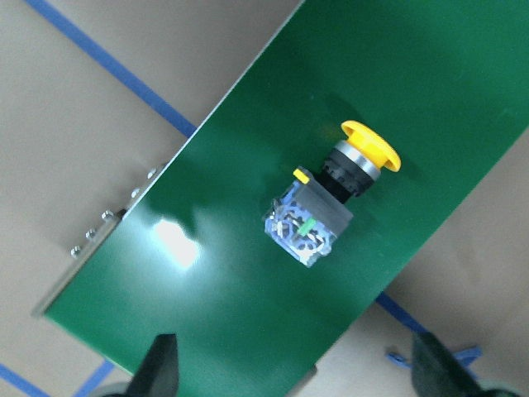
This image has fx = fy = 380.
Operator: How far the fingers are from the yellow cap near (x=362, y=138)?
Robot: 0.109 meters
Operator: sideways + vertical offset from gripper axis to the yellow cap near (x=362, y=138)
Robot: right: 0.039 meters / up: 0.086 meters
